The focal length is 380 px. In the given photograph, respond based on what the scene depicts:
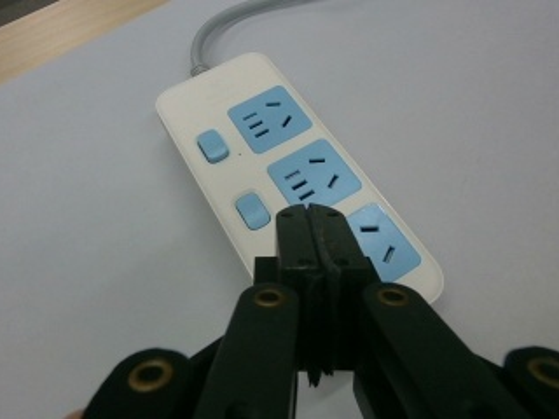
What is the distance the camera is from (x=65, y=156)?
0.757 ft

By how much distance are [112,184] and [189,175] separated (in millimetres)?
45

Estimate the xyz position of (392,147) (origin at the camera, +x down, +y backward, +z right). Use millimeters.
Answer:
(-36, -223, 66)

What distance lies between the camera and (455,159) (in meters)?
0.22

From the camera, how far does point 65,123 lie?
0.24 meters

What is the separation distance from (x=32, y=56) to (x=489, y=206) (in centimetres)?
35.3

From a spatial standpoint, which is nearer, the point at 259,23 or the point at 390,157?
the point at 390,157

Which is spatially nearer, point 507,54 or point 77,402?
point 77,402

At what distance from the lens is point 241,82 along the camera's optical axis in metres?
0.21

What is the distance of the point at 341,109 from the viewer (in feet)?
0.78

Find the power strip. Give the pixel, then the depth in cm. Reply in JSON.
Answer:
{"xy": [290, 157], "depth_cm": 18.6}

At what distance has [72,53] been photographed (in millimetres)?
272

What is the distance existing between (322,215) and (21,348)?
166 mm

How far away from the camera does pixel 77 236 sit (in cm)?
20.6

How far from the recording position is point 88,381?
0.570ft

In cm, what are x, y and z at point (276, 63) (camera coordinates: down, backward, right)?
(-9.9, -25.6, -0.2)

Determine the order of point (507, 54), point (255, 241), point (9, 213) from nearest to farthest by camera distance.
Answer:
point (255, 241), point (9, 213), point (507, 54)

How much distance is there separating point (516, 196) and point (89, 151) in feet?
0.82
